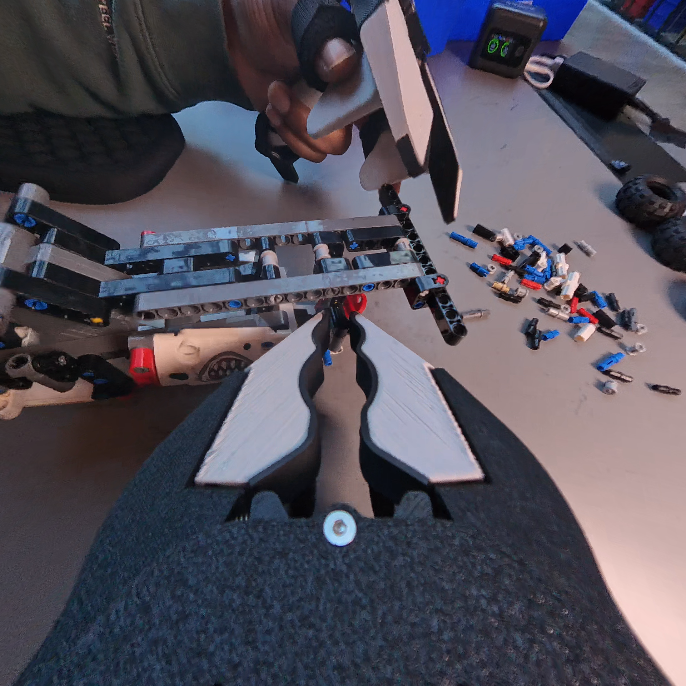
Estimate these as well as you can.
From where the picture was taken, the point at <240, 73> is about 0.21 meters away.
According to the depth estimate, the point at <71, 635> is 0.04 meters from the camera.
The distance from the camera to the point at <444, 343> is 0.20 meters.
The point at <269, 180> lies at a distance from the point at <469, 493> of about 0.28 meters.
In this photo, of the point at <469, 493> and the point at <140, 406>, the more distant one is the point at <140, 406>.
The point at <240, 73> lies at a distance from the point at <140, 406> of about 0.24 meters.
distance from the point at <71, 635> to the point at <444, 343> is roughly 0.20 meters
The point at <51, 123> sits 0.23 meters from the camera.
